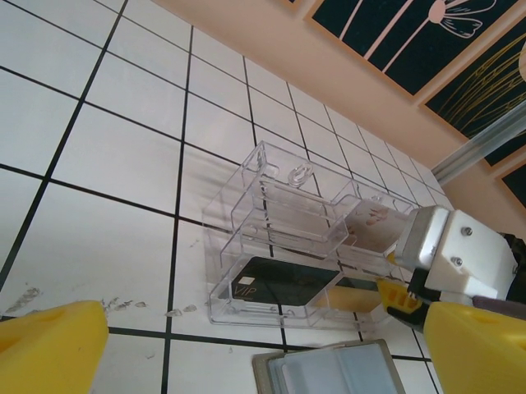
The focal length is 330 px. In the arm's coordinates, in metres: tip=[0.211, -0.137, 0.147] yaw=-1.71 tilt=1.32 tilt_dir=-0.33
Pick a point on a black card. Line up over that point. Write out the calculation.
Black card: pixel (279, 283)
Going straight down, the gripper lands: below the image
Error right in the image ≈ 0.091 m
Error up in the image ≈ 0.095 m
Image right, in the arm's axes = (cos(yaw), sin(yaw)) = (cos(-1.71), sin(-1.71)) = (-0.139, -0.990)
Image up, in the arm's axes = (-sin(yaw), cos(yaw)) = (0.990, -0.139)
Move = error right · image right + error up · image up = 0.091 · (-0.139, -0.990) + 0.095 · (0.990, -0.139) = (0.081, -0.103) m
Target = tip + move = (0.211, -0.137) + (0.081, -0.103) = (0.292, -0.240) m
Length of the move = √(0.081² + (-0.103)²) = 0.131 m
Lined up before the move (within 0.02 m)? 0.131 ≥ 0.02, so no
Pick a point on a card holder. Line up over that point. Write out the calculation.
Card holder: pixel (329, 376)
Going straight down, the gripper lands: below the image
Error right in the image ≈ 0.155 m
Error up in the image ≈ 0.043 m
Image right, in the arm's axes = (cos(yaw), sin(yaw)) = (cos(-1.71), sin(-1.71)) = (-0.139, -0.990)
Image up, in the arm's axes = (-sin(yaw), cos(yaw)) = (0.990, -0.139)
Move = error right · image right + error up · image up = 0.155 · (-0.139, -0.990) + 0.043 · (0.990, -0.139) = (0.021, -0.159) m
Target = tip + move = (0.211, -0.137) + (0.021, -0.159) = (0.232, -0.296) m
Length of the move = √(0.021² + (-0.159)²) = 0.160 m
Lined up before the move (within 0.02 m)? 0.160 ≥ 0.02, so no
